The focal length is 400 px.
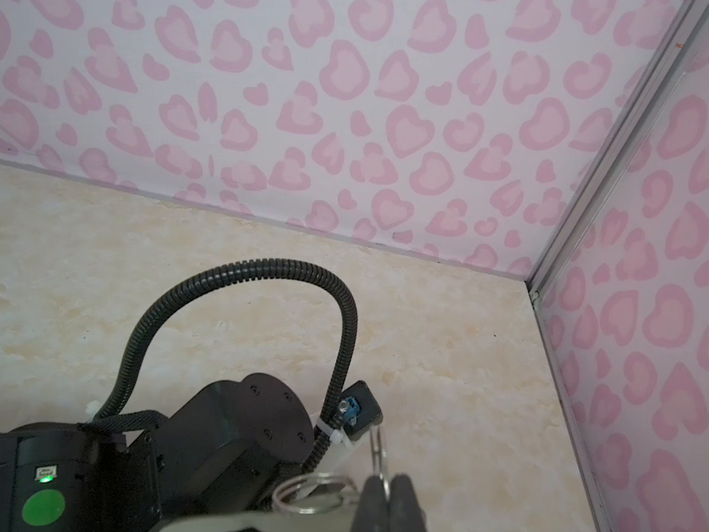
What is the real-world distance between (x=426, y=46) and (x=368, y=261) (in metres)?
0.307

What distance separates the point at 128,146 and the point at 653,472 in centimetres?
84.7

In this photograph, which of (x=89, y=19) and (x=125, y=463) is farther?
(x=89, y=19)

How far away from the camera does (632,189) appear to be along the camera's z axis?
0.527 m

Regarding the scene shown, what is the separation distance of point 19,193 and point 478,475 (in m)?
0.747

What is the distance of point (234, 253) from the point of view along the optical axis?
619 millimetres

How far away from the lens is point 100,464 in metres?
0.228

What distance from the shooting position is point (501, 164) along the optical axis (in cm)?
60.3

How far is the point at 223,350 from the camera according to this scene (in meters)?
0.494

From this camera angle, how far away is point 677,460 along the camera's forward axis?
0.392m

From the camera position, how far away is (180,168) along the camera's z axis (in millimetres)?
687

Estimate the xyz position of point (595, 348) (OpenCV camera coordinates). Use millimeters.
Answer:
(353, 113, 548)

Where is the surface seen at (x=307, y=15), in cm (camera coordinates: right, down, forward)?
(-5.8, -30.6, 52.8)

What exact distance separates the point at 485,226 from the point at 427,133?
0.188m

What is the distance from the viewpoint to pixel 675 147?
0.463 m

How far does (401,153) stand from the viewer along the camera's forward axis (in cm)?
61.7

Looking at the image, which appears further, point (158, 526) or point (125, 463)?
point (125, 463)

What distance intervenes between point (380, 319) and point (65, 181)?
1.796 ft

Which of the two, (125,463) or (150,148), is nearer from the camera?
(125,463)

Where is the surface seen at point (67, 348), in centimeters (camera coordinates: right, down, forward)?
(-31.7, 8.7, 46.6)

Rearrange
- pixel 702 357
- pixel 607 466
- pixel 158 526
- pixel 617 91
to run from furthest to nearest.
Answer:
pixel 617 91, pixel 607 466, pixel 702 357, pixel 158 526

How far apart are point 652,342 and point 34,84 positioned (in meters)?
0.923

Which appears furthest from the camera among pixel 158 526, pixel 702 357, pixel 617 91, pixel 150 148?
pixel 150 148
